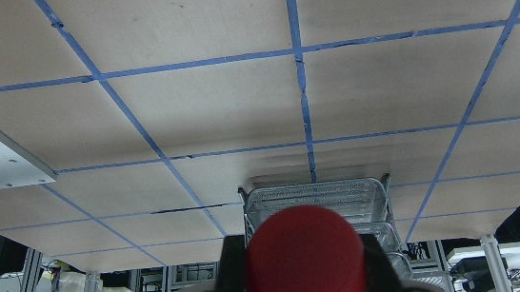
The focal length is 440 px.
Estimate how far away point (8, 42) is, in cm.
47.4
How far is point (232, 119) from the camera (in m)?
0.637
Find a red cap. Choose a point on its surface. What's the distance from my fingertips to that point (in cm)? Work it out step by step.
Where the fingertips would meet: pixel (298, 259), depth ≈ 16.0 cm
Red cap: pixel (305, 252), depth ≈ 13.1 cm
Ahead = object depth - fingertip depth = 13.1 - 16.0 = -2.9 cm
Right of the fingertips ≈ 0.0 cm
Down from the fingertips ≈ -1.3 cm
Straight-line distance = √(ahead² + right² + down²) = √((-2.9)² + 0.0² + (-1.3)²) = 3.2 cm
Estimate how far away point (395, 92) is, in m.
0.600
